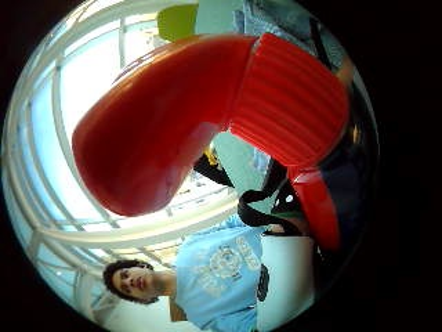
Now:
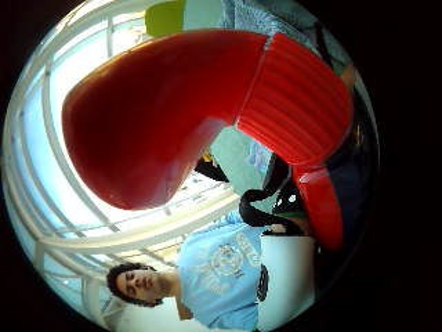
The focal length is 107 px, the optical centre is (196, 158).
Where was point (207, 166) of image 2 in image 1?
[213, 170]
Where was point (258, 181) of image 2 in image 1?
[260, 184]
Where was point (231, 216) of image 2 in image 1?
[232, 220]
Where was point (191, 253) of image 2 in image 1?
[190, 254]
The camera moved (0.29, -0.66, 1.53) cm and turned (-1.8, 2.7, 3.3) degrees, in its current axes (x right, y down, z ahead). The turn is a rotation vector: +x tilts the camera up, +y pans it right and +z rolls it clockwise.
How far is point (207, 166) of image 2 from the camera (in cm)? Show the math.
In image 1: (213, 170)
Lens distortion: small
With the camera's turn undone = (213, 170) rotated by (1.8, -2.7, -3.3) degrees = (208, 166)
Disparity in x = 208 - 207 = 1 px, too small to triangulate
Estimated depth ~ 75.4 cm
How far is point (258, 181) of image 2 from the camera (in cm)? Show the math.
In image 1: (260, 184)
Lens distortion: too large to triangulate
Estimated depth ~ 27.3 cm
